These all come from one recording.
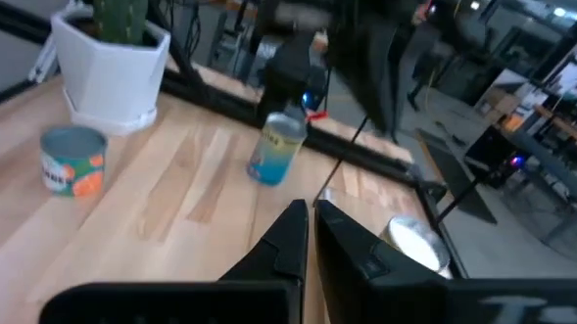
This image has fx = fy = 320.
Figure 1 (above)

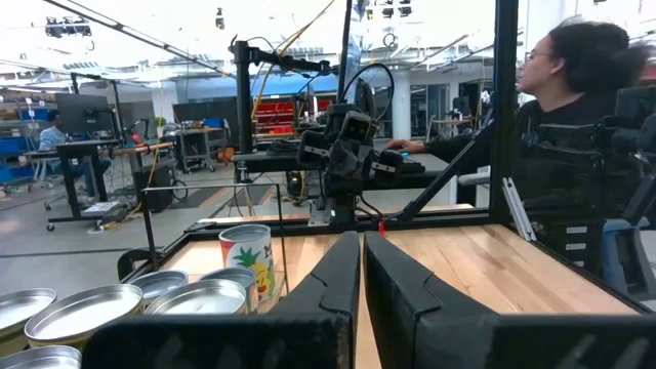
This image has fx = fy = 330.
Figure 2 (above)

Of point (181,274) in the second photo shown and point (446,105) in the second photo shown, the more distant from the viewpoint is point (446,105) in the second photo shown.
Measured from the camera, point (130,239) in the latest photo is 3430 mm away.
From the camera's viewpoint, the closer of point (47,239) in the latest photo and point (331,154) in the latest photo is point (331,154) in the latest photo.
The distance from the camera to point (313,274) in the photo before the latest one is 412 mm.
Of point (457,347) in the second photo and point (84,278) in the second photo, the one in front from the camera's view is point (457,347) in the second photo.
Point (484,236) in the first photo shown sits 2371 mm from the camera.
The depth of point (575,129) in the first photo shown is 2835 mm.
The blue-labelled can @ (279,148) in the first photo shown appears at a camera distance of 479 mm.
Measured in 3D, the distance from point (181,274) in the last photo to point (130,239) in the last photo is 3630 mm.
